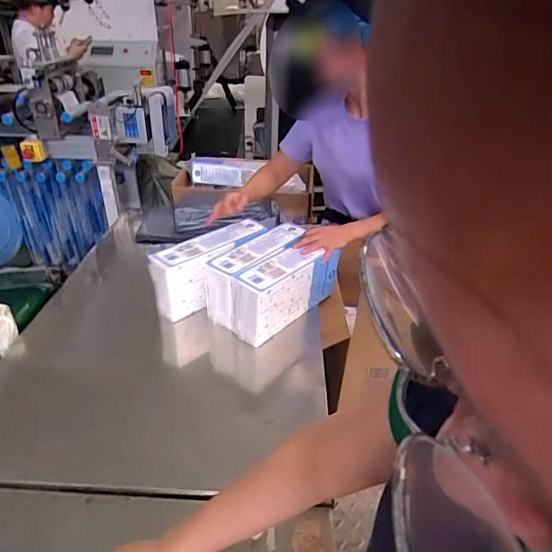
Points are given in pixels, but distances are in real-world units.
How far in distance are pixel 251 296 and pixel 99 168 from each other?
3.413 ft

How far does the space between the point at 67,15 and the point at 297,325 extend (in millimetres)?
2314

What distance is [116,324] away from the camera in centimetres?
229.1

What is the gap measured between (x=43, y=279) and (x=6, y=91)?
2.543 ft

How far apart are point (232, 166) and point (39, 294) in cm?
91.5

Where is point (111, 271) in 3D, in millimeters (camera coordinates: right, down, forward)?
(-764, -19, 1938)

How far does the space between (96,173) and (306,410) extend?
1.286 meters

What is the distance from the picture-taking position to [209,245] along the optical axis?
104.0 centimetres

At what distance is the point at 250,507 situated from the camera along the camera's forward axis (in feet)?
1.548

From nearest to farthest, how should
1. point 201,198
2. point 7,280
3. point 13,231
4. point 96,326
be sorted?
point 7,280 → point 201,198 → point 13,231 → point 96,326

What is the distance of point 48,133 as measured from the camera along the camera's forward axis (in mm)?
1486

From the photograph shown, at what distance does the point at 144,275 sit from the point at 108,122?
2.651 ft

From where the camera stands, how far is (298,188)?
166.1 centimetres

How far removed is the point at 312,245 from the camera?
3.387 feet

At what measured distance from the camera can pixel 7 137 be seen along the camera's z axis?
145.7cm

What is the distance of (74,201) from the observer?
173.3 centimetres

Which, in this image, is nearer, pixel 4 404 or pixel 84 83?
pixel 4 404

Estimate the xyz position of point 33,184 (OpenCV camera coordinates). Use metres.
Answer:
(-0.943, -0.357, 1.624)

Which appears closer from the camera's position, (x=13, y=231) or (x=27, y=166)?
(x=27, y=166)

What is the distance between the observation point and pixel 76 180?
1.655 m

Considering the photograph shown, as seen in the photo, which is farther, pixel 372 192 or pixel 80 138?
pixel 80 138

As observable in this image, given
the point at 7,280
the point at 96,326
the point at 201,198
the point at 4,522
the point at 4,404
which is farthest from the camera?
the point at 96,326

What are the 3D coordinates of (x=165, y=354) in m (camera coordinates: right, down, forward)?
(-0.301, 0.214, 1.137)
